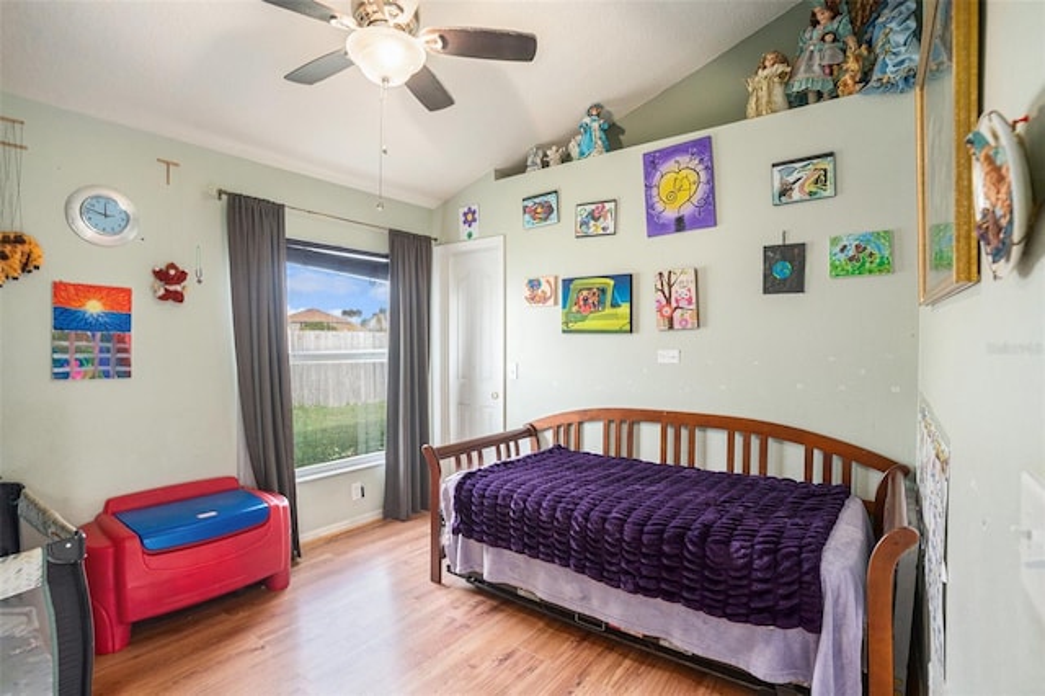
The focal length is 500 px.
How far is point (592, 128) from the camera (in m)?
3.168
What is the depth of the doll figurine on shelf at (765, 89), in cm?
259.2
